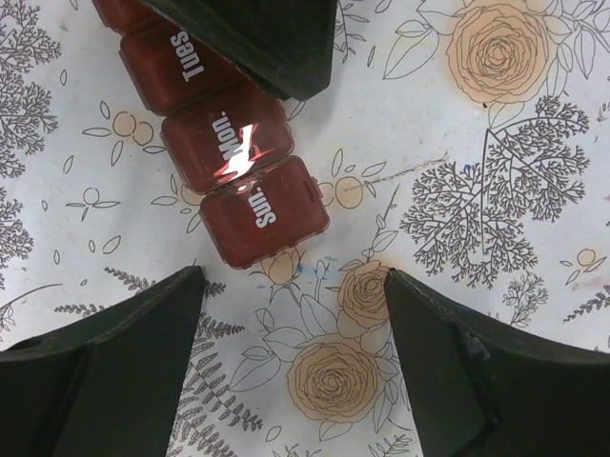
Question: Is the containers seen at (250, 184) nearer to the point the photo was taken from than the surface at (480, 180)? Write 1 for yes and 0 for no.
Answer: 1

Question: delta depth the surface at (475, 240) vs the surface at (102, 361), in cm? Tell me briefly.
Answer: It's 8 cm farther away.

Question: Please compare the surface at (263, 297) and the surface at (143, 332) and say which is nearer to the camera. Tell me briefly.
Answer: The surface at (143, 332) is closer.

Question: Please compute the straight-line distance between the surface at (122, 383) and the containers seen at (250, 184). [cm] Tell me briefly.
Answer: Around 7 cm.

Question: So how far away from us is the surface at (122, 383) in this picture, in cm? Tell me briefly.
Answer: About 8 cm.

